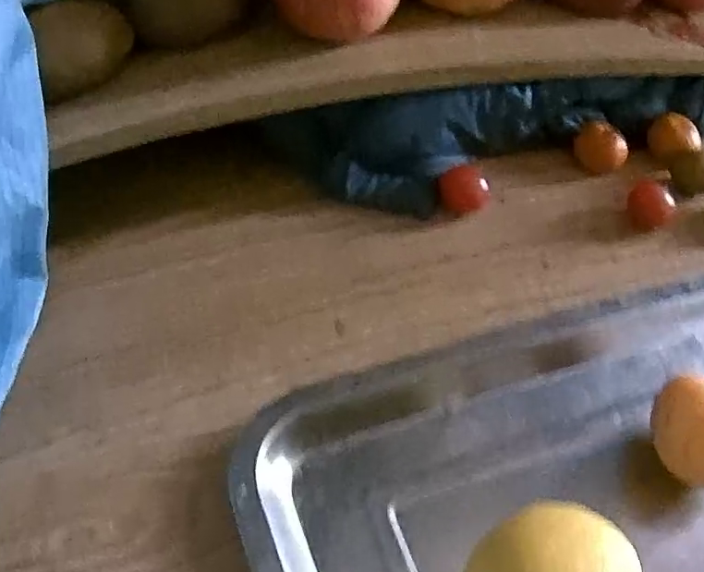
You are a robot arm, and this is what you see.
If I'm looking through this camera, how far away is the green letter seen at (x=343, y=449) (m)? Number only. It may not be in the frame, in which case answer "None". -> None
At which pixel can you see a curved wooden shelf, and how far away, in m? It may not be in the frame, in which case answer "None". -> (x=505, y=65), 0.316 m
